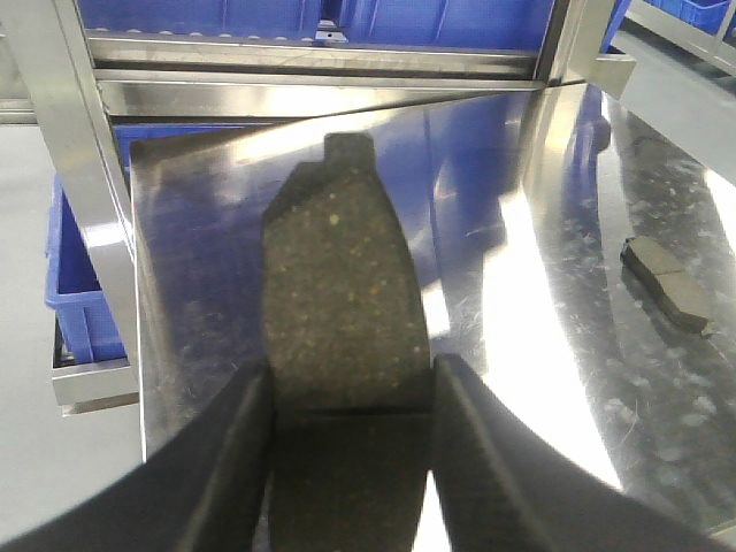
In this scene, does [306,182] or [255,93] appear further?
[255,93]

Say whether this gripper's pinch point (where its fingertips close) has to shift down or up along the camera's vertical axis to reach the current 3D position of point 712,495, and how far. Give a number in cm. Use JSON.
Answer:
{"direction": "down", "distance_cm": 12.3}

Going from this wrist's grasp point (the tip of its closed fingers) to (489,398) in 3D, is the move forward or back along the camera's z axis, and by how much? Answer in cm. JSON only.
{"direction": "back", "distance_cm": 2.2}

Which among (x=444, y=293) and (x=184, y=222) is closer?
(x=444, y=293)

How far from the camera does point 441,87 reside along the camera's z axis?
0.752 meters

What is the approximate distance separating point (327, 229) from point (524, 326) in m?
0.378

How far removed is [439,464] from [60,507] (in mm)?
1130

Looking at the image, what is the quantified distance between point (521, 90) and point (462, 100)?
0.305 ft

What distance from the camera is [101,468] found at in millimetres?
1070

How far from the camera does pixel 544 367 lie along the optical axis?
42.8 centimetres

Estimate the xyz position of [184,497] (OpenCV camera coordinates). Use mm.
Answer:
(-20, 29, 68)

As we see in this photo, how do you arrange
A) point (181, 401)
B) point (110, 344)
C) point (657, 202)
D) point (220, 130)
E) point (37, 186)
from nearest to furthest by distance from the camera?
point (181, 401) < point (657, 202) < point (220, 130) < point (110, 344) < point (37, 186)

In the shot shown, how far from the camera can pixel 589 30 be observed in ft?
2.470

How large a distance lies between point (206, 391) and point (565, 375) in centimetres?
26.1

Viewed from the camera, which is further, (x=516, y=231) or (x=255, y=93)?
(x=255, y=93)

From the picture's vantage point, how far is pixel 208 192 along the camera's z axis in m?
0.574

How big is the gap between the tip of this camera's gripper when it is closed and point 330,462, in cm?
1.4

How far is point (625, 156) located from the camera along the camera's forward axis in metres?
0.658

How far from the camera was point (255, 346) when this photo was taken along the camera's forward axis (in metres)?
0.431

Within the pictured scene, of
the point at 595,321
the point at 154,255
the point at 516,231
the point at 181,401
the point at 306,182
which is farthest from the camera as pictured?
the point at 516,231

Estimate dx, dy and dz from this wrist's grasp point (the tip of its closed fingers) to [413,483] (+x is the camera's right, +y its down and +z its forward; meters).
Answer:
(0.012, 0.019, 0.000)

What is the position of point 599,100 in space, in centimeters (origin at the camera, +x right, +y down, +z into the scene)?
(32.7, -20.2, 76.0)

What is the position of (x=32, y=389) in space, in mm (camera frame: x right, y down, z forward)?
(-656, 280, 1178)

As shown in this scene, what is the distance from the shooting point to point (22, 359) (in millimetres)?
1254

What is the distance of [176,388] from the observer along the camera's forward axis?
40.3 centimetres

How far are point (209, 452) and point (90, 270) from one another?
99.1 centimetres

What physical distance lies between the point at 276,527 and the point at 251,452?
3.7 cm
